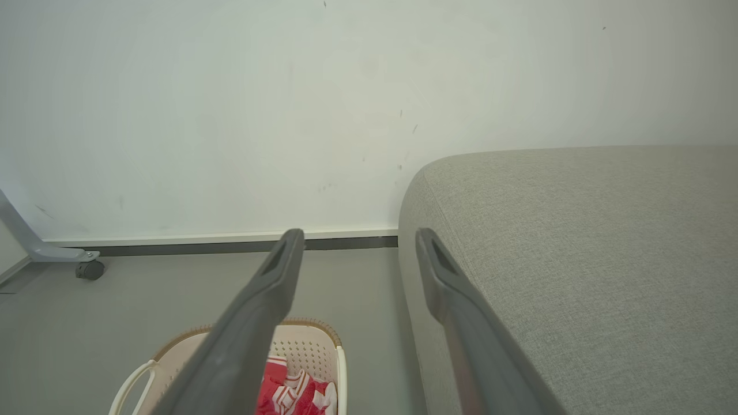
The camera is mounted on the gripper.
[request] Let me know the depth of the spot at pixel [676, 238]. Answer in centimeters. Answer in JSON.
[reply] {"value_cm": 27.7}
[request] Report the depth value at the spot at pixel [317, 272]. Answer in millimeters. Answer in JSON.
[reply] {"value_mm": 762}
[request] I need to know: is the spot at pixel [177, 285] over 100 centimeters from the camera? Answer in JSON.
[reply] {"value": false}
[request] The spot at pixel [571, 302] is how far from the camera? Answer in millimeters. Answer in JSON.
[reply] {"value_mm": 239}
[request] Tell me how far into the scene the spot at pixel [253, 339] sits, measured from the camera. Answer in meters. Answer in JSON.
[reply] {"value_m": 0.072}
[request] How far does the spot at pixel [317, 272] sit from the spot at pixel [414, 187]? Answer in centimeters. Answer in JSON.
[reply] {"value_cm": 37.9}
